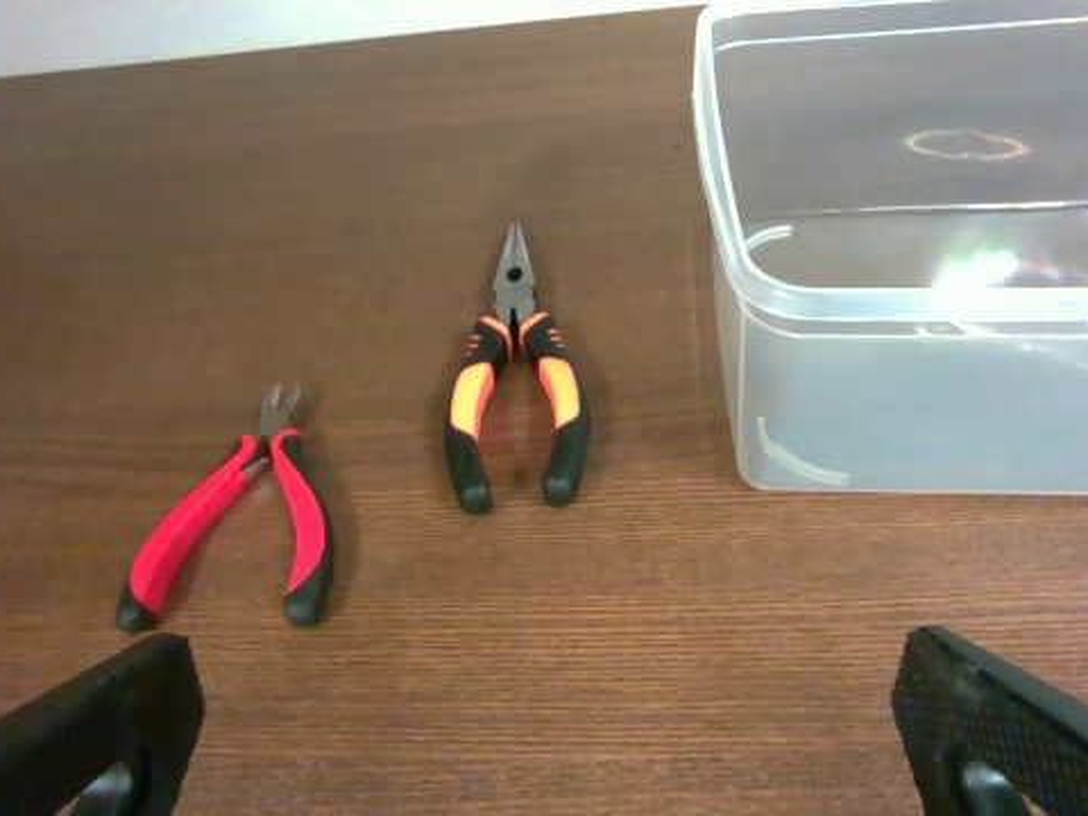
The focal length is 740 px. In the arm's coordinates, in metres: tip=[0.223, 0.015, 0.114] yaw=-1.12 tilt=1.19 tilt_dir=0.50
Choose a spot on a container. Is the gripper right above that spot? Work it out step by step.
Container: pixel (991, 162)
Where the gripper would land: below the image
Error right in the image: about 0.182 m
Error up in the image: about 0.257 m
Image right, in the arm's axes = (cos(yaw), sin(yaw)) = (cos(-1.12), sin(-1.12)) = (0.436, -0.900)
Image up, in the arm's axes = (-sin(yaw), cos(yaw)) = (0.900, 0.436)
Move = error right * image right + error up * image up = 0.182 * (0.436, -0.900) + 0.257 * (0.900, 0.436) = (0.311, -0.052) m
Target = tip + move = (0.223, 0.015) + (0.311, -0.052) = (0.534, -0.037) m
Length of the move = sqrt(0.311^2 + (-0.052)^2) = 0.315 m
Lined up (within 0.02 m)? 0.315 >= 0.02, so no
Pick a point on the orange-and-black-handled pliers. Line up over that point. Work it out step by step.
Orange-and-black-handled pliers: pixel (517, 332)
Where the gripper would land: below the image
Error right in the image: about -0.027 m
Error up in the image: about 0.196 m
Image right, in the arm's axes = (cos(yaw), sin(yaw)) = (cos(-1.12), sin(-1.12)) = (0.436, -0.900)
Image up, in the arm's axes = (-sin(yaw), cos(yaw)) = (0.900, 0.436)
Move = error right * image right + error up * image up = -0.027 * (0.436, -0.900) + 0.196 * (0.900, 0.436) = (0.165, 0.110) m
Target = tip + move = (0.223, 0.015) + (0.165, 0.110) = (0.388, 0.125) m
Length of the move = sqrt(0.165^2 + 0.110^2) = 0.198 m
Lined up already (within 0.02 m)? 0.198 >= 0.02, so no
